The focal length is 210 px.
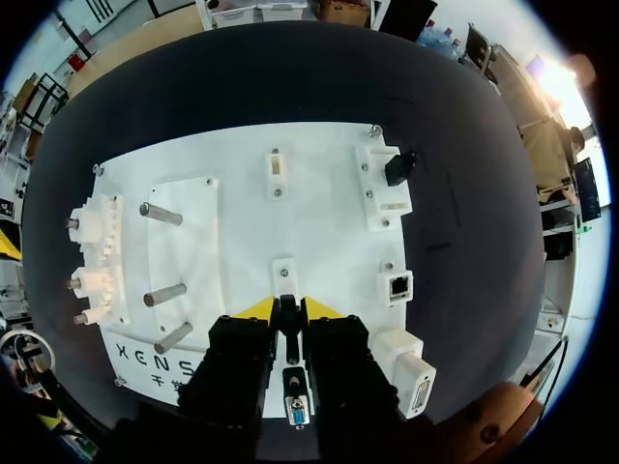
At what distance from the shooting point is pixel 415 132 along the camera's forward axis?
16.5 cm

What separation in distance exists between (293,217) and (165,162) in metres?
0.119

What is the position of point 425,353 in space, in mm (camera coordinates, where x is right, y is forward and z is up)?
(120, 137, -120)

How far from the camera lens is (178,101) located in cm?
15.4

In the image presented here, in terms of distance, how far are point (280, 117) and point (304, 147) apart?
38 millimetres

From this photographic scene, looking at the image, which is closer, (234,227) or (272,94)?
(234,227)

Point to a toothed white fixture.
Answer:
(92, 255)

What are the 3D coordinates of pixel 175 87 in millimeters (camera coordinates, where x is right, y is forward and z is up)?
(-135, 157, 153)

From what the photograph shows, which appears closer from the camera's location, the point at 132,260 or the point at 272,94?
the point at 132,260

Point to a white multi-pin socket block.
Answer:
(418, 388)

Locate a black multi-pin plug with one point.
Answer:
(295,411)

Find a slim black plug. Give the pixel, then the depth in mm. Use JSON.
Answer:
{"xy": [287, 313], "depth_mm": 97}

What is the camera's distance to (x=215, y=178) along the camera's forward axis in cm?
14.0

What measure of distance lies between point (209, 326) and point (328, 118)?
19.2 centimetres

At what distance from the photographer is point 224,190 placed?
0.466 feet

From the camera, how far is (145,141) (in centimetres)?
14.7

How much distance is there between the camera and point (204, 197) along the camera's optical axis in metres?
0.136

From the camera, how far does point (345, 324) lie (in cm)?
7.5

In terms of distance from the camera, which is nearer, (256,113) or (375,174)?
(375,174)

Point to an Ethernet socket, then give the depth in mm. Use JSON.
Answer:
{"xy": [397, 284], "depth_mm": 125}

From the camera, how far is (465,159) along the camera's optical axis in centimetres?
16.7

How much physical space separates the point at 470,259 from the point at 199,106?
30.7 cm
